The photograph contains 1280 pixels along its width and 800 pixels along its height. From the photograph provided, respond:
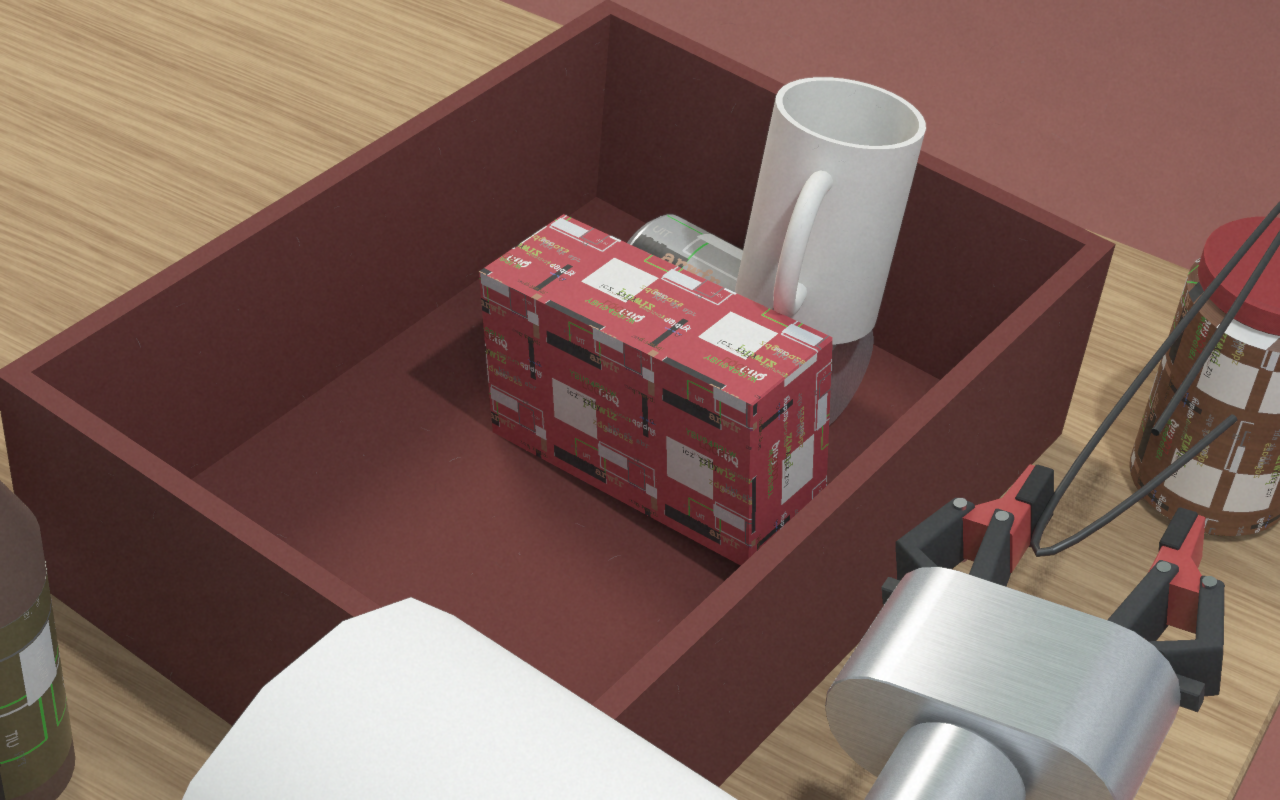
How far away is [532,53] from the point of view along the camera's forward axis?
1.072m

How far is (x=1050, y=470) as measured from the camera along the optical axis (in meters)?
0.723

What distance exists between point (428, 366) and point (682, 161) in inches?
6.99

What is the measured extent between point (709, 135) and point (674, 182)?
0.043 metres

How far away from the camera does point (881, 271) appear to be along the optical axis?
976 millimetres

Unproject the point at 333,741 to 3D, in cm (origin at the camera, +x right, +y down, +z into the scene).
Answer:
(-6.0, 6.6, 41.7)

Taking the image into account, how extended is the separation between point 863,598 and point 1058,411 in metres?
0.177

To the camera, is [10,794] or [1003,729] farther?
[10,794]

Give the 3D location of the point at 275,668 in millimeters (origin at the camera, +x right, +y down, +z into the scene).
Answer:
(-143, 106, 844)

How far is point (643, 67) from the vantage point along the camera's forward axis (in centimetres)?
110.9

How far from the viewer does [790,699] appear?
2.998 ft

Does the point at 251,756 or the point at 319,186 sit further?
the point at 319,186

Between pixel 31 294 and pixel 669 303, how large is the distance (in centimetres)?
35.0

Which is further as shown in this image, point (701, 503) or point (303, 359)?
point (303, 359)

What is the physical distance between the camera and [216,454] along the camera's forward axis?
3.290ft

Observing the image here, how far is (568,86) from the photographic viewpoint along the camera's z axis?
110.4cm

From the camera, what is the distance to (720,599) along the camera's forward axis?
80.6cm
